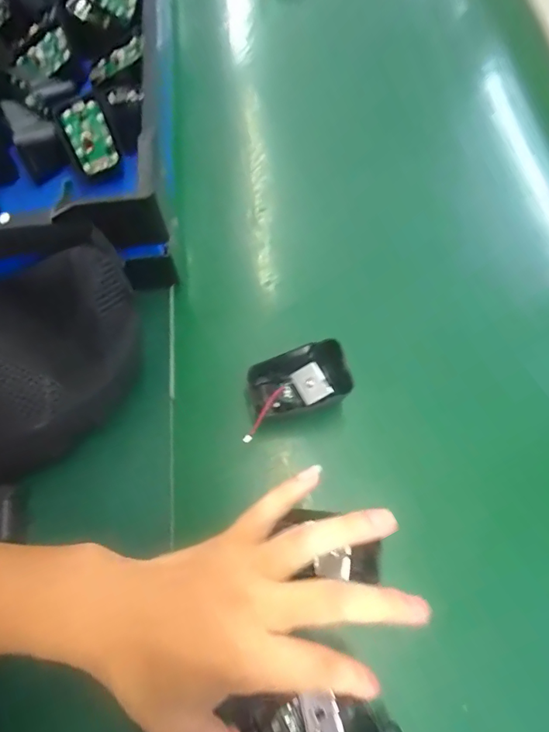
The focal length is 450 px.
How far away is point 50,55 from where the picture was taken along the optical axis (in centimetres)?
43.9

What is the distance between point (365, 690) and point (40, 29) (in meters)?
0.591

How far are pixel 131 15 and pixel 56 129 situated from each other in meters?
0.138

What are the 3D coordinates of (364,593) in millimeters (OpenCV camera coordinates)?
(44, 112, 216)

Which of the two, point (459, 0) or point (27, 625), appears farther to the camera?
point (459, 0)

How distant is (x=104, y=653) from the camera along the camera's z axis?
0.669 feet

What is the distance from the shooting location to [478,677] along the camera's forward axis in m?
0.782

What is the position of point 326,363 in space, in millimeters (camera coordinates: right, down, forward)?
(36, 0, 317)

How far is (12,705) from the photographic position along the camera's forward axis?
0.792 feet

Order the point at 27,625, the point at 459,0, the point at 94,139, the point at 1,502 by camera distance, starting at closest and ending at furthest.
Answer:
the point at 27,625 → the point at 1,502 → the point at 94,139 → the point at 459,0

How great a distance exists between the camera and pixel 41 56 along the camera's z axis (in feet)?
1.453

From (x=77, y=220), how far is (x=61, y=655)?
248 mm

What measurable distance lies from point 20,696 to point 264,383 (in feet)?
0.792

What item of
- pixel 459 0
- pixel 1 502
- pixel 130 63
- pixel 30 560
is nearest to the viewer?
pixel 30 560

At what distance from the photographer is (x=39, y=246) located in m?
0.312

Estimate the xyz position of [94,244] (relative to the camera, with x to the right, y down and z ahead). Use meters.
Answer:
(-0.112, -0.074, 0.284)

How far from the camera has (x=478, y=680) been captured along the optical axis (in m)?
0.786

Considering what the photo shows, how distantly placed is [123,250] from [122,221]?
27 mm

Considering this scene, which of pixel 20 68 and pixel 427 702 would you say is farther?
pixel 427 702

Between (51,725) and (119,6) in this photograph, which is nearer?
(51,725)

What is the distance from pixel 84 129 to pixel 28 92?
0.266 ft

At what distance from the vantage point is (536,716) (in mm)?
720

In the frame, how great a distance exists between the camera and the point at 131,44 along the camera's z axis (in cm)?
43.3
